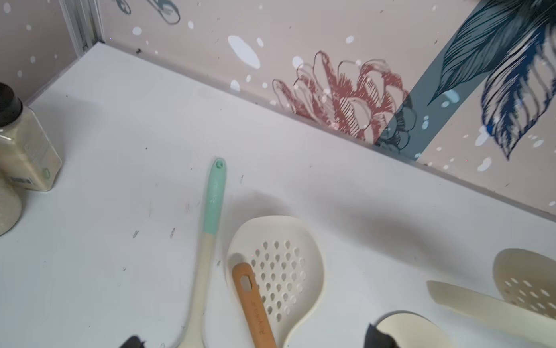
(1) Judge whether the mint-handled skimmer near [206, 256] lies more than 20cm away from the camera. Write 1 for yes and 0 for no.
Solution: 1
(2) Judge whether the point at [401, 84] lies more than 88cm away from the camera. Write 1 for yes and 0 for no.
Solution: 0
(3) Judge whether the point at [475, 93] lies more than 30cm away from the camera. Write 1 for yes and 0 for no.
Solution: 1
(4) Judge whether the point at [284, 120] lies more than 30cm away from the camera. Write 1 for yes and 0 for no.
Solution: 1
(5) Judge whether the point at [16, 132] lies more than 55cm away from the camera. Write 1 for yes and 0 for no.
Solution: 0
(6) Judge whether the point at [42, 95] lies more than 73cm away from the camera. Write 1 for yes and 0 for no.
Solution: 0
